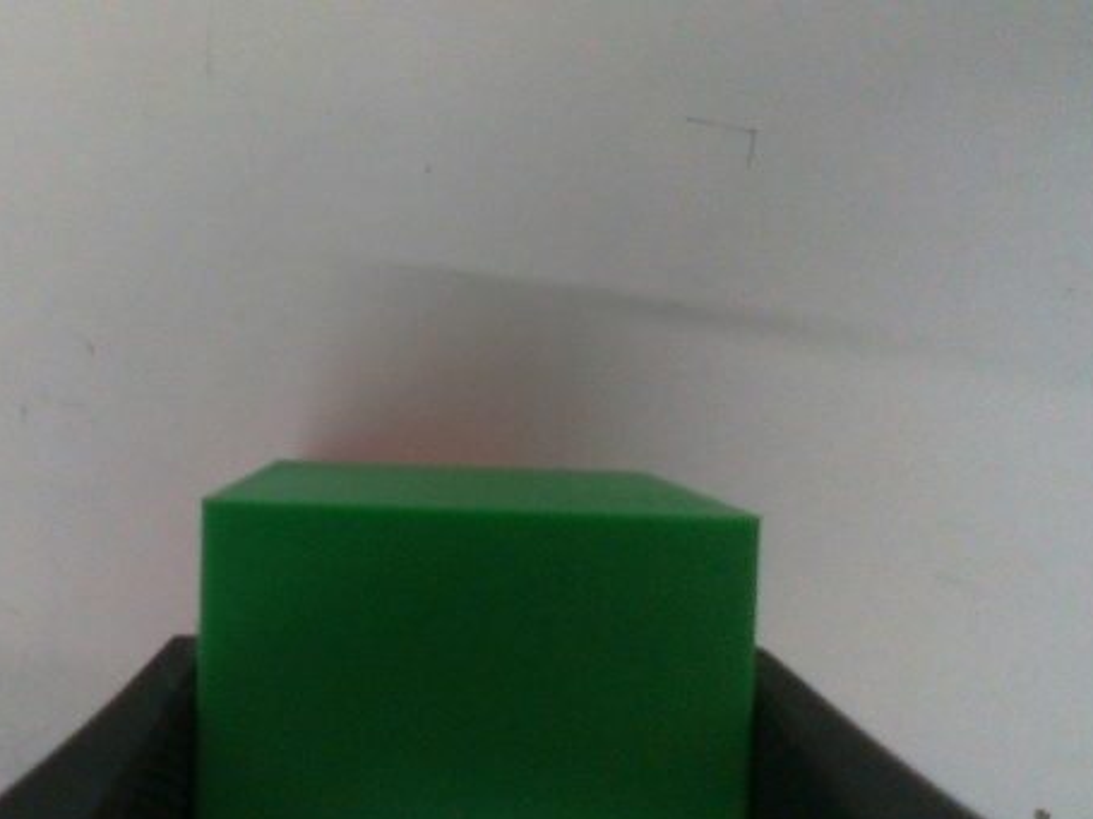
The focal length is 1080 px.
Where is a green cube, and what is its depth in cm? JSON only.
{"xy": [481, 623], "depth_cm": 10.5}
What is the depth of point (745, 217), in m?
0.220
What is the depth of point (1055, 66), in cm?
22.0
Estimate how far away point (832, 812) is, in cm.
8.5
